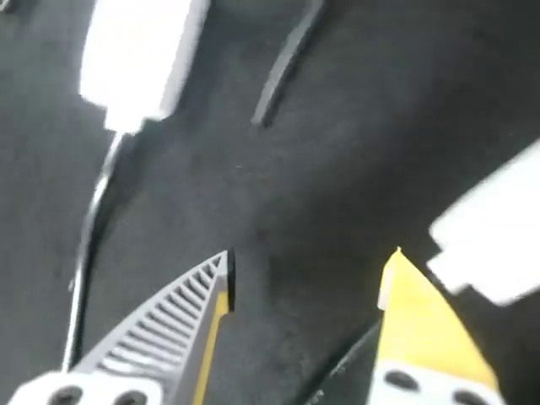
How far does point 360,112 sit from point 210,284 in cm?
8.4

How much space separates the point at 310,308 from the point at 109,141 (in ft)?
0.364

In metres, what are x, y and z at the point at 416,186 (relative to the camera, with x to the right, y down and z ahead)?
(0.057, -0.004, 0.140)

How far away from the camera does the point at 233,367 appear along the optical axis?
0.161 metres

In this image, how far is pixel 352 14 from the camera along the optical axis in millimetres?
141

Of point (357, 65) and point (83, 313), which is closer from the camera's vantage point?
point (357, 65)

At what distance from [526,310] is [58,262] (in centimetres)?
19.1

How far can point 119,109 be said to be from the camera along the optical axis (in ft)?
0.522

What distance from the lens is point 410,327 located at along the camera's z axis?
97 mm

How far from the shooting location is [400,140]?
0.461 ft

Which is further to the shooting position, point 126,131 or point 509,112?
point 126,131

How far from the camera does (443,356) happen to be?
87mm

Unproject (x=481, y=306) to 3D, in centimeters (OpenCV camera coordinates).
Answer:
(7.7, 3.8, 13.5)

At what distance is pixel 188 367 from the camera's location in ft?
0.271

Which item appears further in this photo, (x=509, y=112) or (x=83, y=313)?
(x=83, y=313)

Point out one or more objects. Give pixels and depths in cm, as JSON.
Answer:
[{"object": "white corded block", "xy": [138, 55], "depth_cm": 15.3}]

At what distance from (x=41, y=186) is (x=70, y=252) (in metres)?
0.034

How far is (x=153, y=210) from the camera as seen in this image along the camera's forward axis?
0.164 m
